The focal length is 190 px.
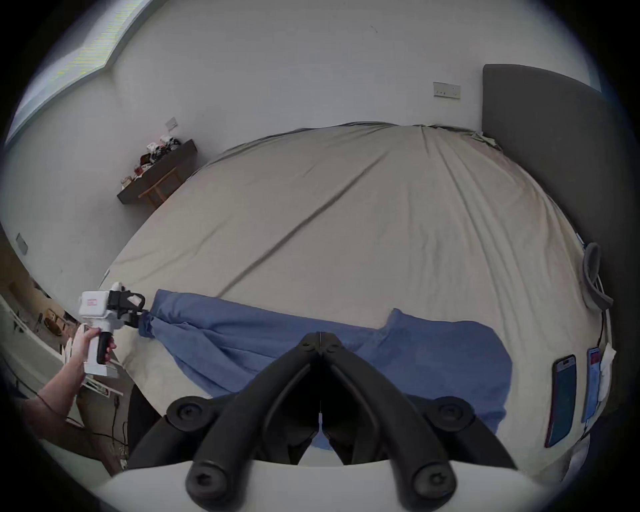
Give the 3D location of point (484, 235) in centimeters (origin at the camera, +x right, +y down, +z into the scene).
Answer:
(34.5, -4.4, 29.9)

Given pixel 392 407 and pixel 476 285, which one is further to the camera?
pixel 476 285

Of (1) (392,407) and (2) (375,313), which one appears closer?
(1) (392,407)

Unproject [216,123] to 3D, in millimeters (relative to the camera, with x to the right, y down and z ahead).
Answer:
(-839, -1073, 1137)

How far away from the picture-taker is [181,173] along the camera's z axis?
1.290 meters

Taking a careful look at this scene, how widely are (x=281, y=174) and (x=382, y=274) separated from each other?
53.9cm

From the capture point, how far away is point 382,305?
26.7cm

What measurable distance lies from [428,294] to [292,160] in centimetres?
70.2

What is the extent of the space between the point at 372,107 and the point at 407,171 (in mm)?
774

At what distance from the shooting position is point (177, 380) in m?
0.232

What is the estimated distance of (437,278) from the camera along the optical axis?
10.70 inches

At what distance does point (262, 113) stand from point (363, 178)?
1093 mm

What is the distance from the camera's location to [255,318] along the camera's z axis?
26.7 centimetres

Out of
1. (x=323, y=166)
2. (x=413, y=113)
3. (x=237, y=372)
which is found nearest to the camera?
(x=237, y=372)

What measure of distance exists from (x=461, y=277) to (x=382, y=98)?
1.155 meters

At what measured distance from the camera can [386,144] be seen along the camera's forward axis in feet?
2.247

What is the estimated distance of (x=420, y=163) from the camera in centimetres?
52.6

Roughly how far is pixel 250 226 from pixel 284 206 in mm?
106

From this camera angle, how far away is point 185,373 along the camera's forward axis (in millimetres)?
228

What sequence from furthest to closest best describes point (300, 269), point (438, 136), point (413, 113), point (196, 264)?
point (413, 113) → point (438, 136) → point (196, 264) → point (300, 269)

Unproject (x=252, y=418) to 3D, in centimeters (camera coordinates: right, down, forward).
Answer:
(-2.1, 5.0, 4.2)

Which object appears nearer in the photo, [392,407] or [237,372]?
[392,407]

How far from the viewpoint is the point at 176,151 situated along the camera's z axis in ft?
3.729
